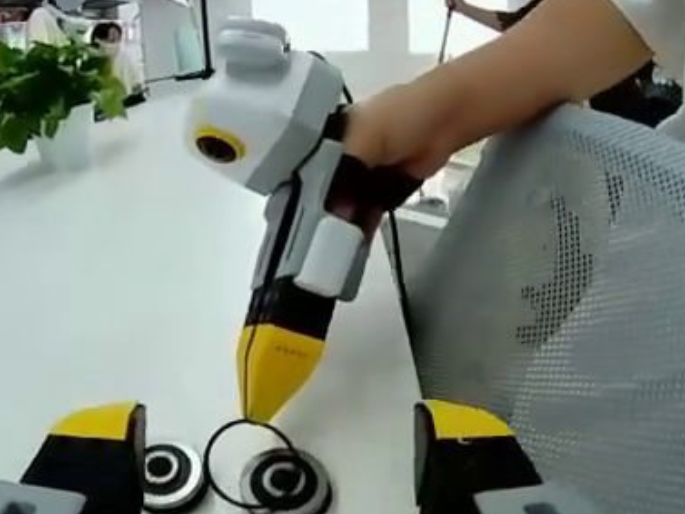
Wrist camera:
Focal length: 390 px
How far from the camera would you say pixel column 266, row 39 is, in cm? 15.8
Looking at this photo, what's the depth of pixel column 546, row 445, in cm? 15.7
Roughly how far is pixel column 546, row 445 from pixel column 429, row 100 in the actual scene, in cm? 19.7
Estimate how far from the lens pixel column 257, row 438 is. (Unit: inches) 7.7
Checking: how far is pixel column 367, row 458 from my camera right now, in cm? 18.9
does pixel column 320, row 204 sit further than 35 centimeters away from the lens no
